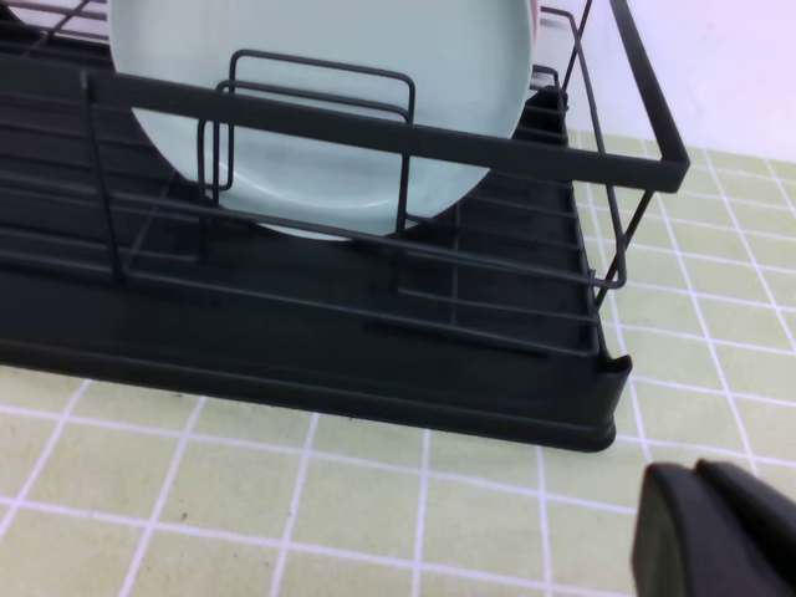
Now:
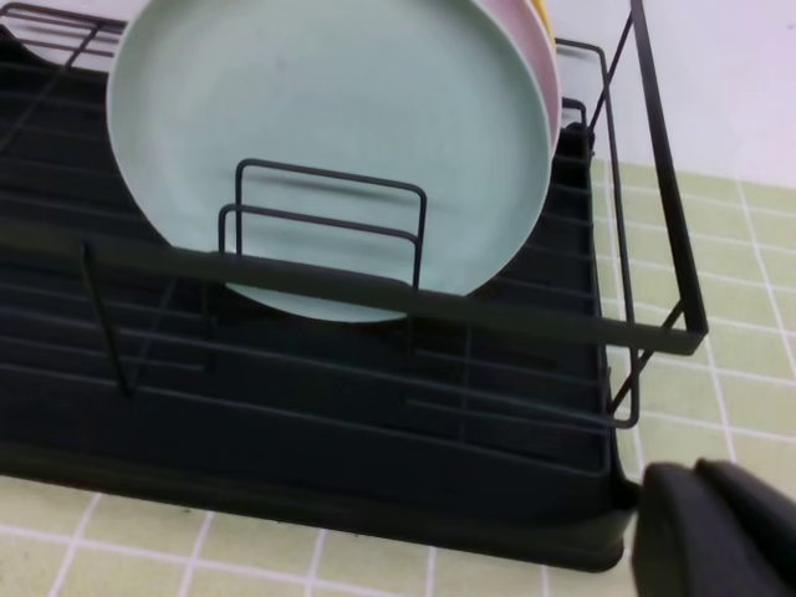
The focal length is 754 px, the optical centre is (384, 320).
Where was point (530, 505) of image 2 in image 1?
[522, 389]
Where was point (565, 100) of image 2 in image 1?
[538, 64]
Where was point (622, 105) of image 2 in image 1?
[591, 71]
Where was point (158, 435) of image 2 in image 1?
[149, 326]
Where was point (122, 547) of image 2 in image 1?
[113, 423]
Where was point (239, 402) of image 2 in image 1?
[230, 300]
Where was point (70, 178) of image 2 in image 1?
[60, 117]
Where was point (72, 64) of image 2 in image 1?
[62, 27]
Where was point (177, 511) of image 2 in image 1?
[169, 396]
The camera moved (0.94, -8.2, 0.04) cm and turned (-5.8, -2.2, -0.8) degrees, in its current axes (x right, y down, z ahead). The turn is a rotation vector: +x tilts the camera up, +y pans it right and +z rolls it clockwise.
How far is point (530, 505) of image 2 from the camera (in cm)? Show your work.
Same point in image 1: (522, 389)
Lens distortion: small
Without the rotation = (522, 389) rotated by (5.8, 2.2, 0.8) degrees = (551, 315)
Parallax in y = 315 - 505 = -190 px
Pixels from centre = 315 - 320 = -5 px
Depth = (focal length * move down - pixels from centre * move ahead) / parallax = (754 * (-8.2) - (-5) * 0.04) / (-190) = (-6182.8 - (-0.2)) / (-190) = -6182.6 / (-190) = 32.5 cm
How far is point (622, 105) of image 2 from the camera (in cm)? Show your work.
Same point in image 1: (591, 71)
Lens distortion: small
Without the rotation = (591, 71) rotated by (5.8, 2.2, 0.8) degrees = (636, -17)
Parallax in y = -17 - 105 = -122 px
Pixels from centre = -17 - 320 = -337 px
Depth = (focal length * move down - pixels from centre * move ahead) / parallax = (754 * (-8.2) - (-337) * 0.04) / (-122) = (-6182.8 - (-13.48)) / (-122) = -6169.32 / (-122) = 50.6 cm
